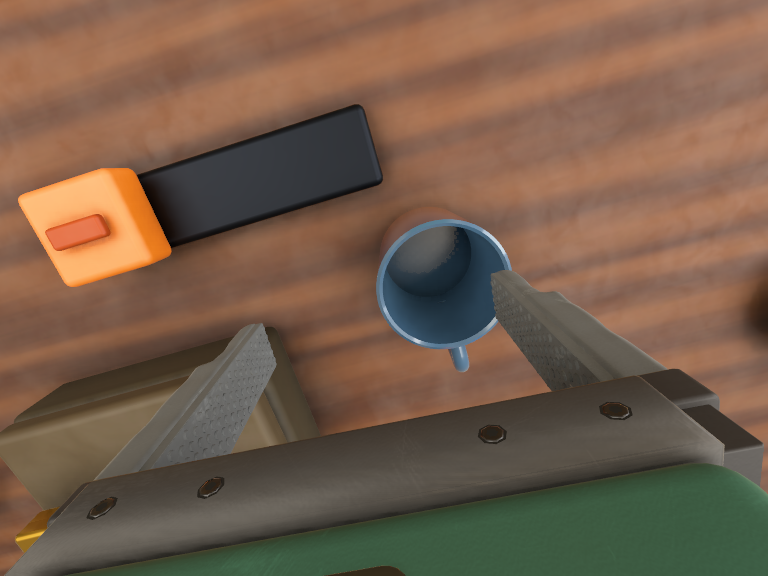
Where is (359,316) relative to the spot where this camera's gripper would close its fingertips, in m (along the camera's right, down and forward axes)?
(-0.020, 0.010, 0.163)

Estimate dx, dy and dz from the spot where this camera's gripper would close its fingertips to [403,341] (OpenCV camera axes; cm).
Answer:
(2.0, 3.4, 17.1)

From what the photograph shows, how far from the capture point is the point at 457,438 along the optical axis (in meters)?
0.066

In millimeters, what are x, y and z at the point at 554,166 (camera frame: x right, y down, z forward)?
(138, -99, 308)

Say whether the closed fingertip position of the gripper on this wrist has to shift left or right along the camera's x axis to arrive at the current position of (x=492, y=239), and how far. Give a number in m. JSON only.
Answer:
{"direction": "right", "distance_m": 0.067}

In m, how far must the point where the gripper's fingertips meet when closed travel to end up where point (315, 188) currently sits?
0.148

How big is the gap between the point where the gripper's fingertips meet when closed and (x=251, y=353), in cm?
6.0

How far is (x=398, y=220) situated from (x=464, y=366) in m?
0.122

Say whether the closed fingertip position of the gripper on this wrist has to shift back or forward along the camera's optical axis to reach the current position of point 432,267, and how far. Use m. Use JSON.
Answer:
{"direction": "forward", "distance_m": 0.143}

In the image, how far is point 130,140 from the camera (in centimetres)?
30.0

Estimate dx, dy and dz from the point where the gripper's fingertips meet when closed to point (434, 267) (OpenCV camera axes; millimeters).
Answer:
(46, -34, 143)

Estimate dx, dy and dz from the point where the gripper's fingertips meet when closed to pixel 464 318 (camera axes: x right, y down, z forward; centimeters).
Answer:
(6.1, 0.6, 9.1)

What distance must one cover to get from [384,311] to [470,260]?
4.63 inches

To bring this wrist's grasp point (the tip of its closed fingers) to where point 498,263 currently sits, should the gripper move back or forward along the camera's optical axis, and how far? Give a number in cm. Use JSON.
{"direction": "forward", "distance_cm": 6.2}

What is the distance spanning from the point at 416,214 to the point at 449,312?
0.080 metres

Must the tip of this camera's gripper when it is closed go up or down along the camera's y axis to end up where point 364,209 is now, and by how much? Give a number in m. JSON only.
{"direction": "up", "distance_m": 0.082}

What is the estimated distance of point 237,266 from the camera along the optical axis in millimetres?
332

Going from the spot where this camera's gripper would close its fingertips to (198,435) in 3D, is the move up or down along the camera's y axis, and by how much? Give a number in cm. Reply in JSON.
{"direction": "down", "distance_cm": 2.9}

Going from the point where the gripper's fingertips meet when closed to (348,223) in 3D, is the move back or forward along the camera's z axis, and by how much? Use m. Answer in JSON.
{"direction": "forward", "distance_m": 0.136}

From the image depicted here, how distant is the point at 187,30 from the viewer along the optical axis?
277mm
